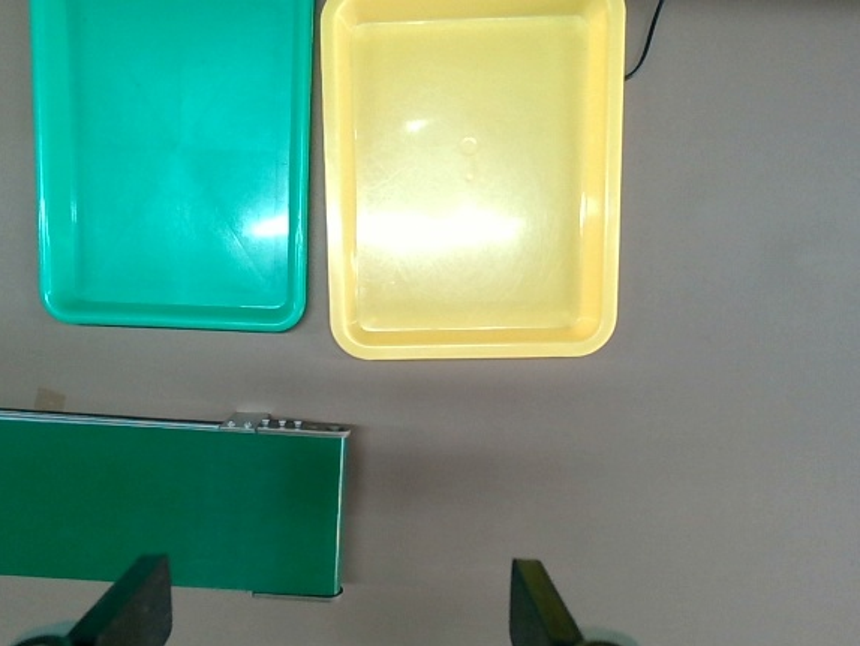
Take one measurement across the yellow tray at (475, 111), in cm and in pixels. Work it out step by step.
Actual size ≈ 26.3 cm
Edges: (327, 179), (619, 179)
Size in pixels = 619 - 327 = 292 px
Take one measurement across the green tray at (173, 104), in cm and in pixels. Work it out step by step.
Actual size ≈ 25.2 cm
Edges: (38, 165), (307, 165)
Size in pixels = 307 - 38 = 269 px
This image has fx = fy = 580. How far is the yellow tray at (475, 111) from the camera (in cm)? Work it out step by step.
Distance from the camera = focal length · actual size / size in pixels = 580 · 26.3 / 292 = 52.2 cm
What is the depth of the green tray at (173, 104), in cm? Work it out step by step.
Distance from the camera = focal length · actual size / size in pixels = 580 · 25.2 / 269 = 54.3 cm
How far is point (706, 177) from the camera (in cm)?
54.0
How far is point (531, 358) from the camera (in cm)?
56.4
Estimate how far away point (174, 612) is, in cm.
60.6
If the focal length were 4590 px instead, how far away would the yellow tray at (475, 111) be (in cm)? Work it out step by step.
Distance from the camera = focal length · actual size / size in pixels = 4590 · 26.3 / 292 = 413.4 cm
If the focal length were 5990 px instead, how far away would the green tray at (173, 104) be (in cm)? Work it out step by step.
Distance from the camera = focal length · actual size / size in pixels = 5990 · 25.2 / 269 = 561.1 cm
